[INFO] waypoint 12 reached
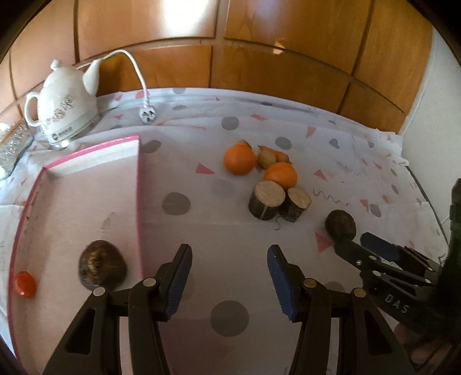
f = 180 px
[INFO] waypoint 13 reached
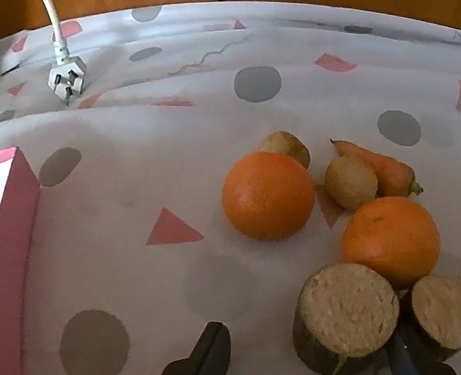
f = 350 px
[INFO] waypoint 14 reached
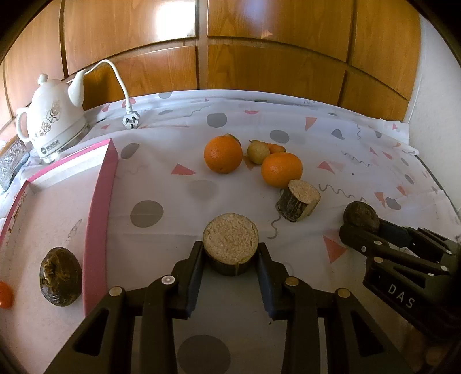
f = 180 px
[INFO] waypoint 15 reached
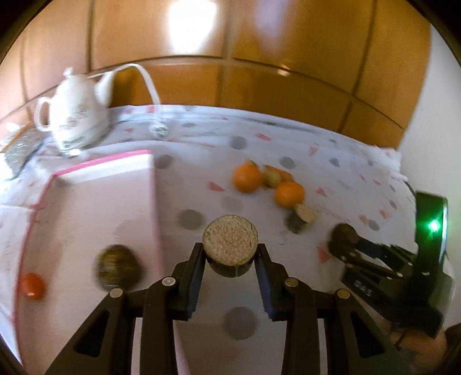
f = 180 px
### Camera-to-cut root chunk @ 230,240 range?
10 cm.

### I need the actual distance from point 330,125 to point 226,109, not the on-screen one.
32 cm.

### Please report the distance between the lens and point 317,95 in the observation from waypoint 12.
41 cm.

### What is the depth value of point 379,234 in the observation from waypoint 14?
12 cm.

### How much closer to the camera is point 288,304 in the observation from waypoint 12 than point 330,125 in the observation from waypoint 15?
39 cm.

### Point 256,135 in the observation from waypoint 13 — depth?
21 cm.

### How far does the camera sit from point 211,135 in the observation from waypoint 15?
34 cm.

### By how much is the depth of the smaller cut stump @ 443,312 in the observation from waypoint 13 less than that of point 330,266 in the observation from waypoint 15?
8 cm.

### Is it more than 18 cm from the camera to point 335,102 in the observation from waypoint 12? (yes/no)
Yes.

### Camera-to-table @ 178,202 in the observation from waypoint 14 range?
15 cm.

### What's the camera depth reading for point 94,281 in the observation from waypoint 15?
12 cm.

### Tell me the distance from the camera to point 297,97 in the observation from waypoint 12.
42 cm.

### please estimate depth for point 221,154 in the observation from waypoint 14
17 cm.

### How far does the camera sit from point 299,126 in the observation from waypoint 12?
31 cm.

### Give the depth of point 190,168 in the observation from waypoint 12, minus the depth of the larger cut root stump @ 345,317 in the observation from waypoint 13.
12 cm.

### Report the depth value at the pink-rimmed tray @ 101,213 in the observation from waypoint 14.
12 cm.

